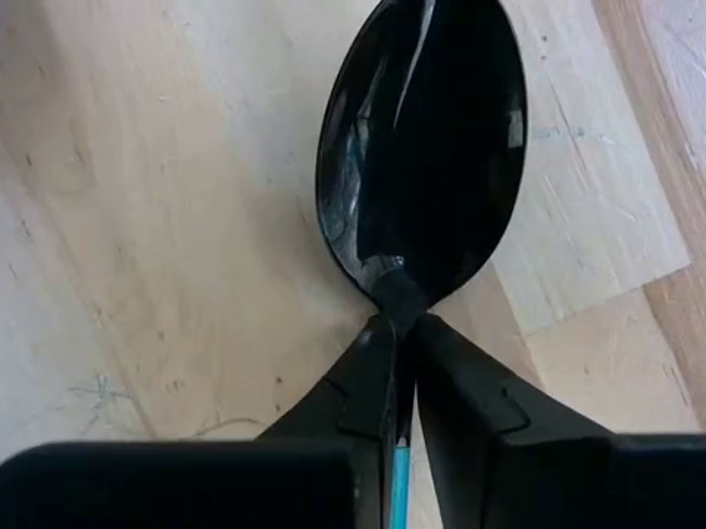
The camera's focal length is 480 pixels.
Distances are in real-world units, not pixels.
Straight-line distance, point column 484, row 275 to point column 187, row 434: 8.0 centimetres.
Straight-line distance, point column 72, row 219 to point column 65, row 169: 1.1 centimetres.
Straight-line distance, point column 162, row 83 to point column 447, row 300: 8.2 centimetres.
The distance from the camera to point column 72, row 219 is 11.1 centimetres.
The camera is separated from point column 187, row 434 by 11.5 centimetres.
